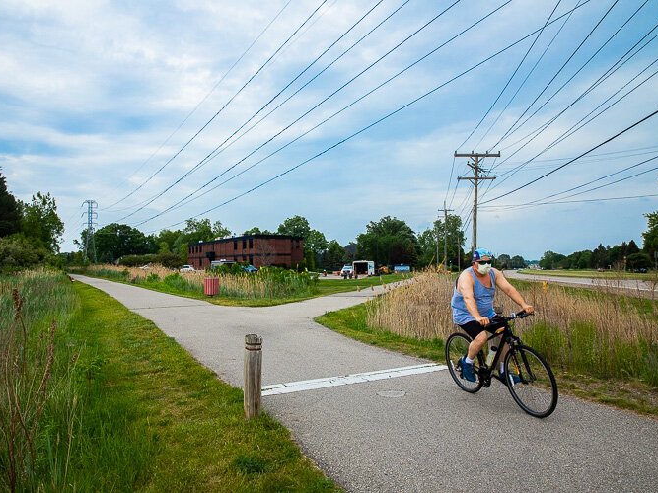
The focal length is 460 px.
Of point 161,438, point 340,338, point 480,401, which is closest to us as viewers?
point 161,438

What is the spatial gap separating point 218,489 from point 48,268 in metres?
33.9

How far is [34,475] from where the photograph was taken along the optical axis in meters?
3.22

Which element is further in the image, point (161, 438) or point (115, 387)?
point (115, 387)

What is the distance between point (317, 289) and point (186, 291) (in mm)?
7264

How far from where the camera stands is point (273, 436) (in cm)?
426

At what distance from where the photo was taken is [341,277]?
207 ft

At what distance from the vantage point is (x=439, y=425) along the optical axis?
4.63 m

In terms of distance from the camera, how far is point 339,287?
104 feet

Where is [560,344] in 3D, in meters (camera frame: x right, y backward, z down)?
(3.83, -7.73, 1.63)

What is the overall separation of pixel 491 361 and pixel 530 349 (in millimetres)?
633

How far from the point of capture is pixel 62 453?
3.89 m

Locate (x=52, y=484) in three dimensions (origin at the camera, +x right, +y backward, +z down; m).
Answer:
(-1.92, -3.12, 1.65)

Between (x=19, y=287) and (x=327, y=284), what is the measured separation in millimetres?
25622

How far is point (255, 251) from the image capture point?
2831 inches

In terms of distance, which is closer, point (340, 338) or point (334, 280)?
point (340, 338)

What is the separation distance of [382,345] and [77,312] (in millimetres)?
9571

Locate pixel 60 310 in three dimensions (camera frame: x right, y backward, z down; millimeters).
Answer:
(-7441, -12489, 1772)

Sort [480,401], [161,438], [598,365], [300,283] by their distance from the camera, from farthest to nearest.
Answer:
[300,283], [598,365], [480,401], [161,438]

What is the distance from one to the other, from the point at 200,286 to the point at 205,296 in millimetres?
3605

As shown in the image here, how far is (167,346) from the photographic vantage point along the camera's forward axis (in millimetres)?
8850

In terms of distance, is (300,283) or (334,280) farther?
(334,280)

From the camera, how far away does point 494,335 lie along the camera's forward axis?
5.28 m
